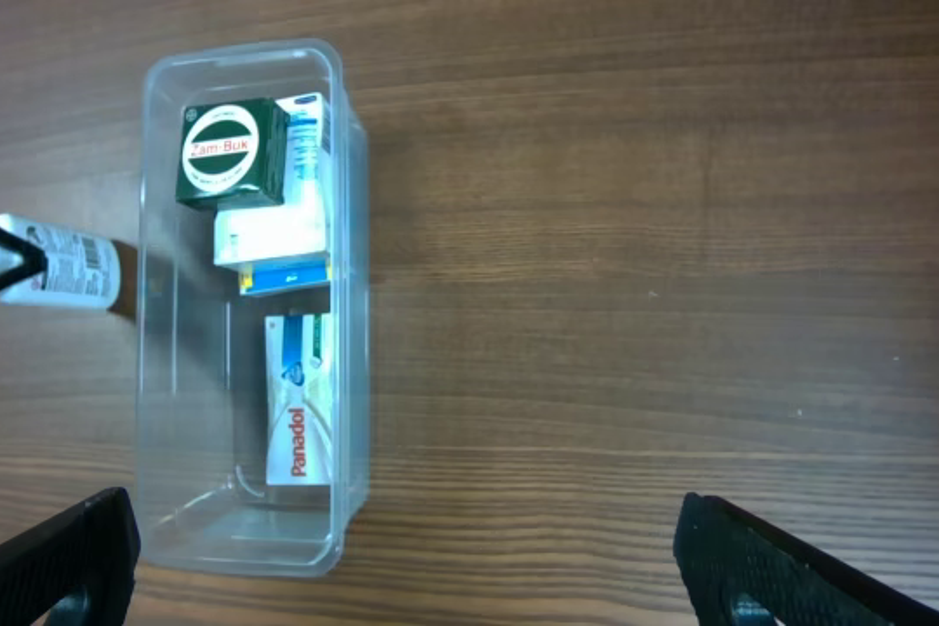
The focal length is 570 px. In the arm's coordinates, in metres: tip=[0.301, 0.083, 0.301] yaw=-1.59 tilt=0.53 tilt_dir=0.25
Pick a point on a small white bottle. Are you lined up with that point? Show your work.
Small white bottle: at (80, 280)
Where the gripper would land: (490, 395)
Offset right in the image ≈ -0.304 m
Offset up in the image ≈ 0.082 m
Image right, in the arm's axes = (cos(yaw), sin(yaw)) = (cos(-1.59), sin(-1.59)) = (-0.019, -1.000)
Image up, in the arm's axes = (-sin(yaw), cos(yaw)) = (1.000, -0.019)
Move = offset right × image right + offset up × image up = -0.304 × (-0.019, -1.000) + 0.082 × (1.000, -0.019) = (0.088, 0.302) m
Goal = tip + move = (0.301, 0.083) + (0.088, 0.302) = (0.389, 0.385) m
Length of the move = √(0.088² + 0.302²) = 0.315 m
Lined up (within 0.02 m)? 0.315 ≥ 0.02, so no
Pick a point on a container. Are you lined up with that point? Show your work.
Container: at (226, 524)
Where the gripper would land: (490, 395)
Offset right in the image ≈ -0.180 m
Offset up in the image ≈ -0.089 m
Image right, in the arm's axes = (cos(yaw), sin(yaw)) = (cos(-1.59), sin(-1.59)) = (-0.019, -1.000)
Image up, in the arm's axes = (-sin(yaw), cos(yaw)) = (1.000, -0.019)
Move = offset right × image right + offset up × image up = -0.180 × (-0.019, -1.000) + (-0.089) × (1.000, -0.019) = (-0.086, 0.182) m
Goal = tip + move = (0.301, 0.083) + (-0.086, 0.182) = (0.215, 0.265) m
Length of the move = √((-0.086)² + 0.182²) = 0.201 m
Lined up (within 0.02 m)? 0.201 ≥ 0.02, so no
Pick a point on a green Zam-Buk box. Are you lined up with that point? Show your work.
Green Zam-Buk box: at (235, 131)
Where the gripper would land: (490, 395)
Offset right in the image ≈ -0.150 m
Offset up in the image ≈ 0.164 m
Image right, in the arm's axes = (cos(yaw), sin(yaw)) = (cos(-1.59), sin(-1.59)) = (-0.019, -1.000)
Image up, in the arm's axes = (-sin(yaw), cos(yaw)) = (1.000, -0.019)
Move = offset right × image right + offset up × image up = -0.150 × (-0.019, -1.000) + 0.164 × (1.000, -0.019) = (0.167, 0.147) m
Goal = tip + move = (0.301, 0.083) + (0.167, 0.147) = (0.468, 0.230) m
Length of the move = √(0.167² + 0.147²) = 0.222 m
Lined up (within 0.02 m)? 0.222 ≥ 0.02, so no
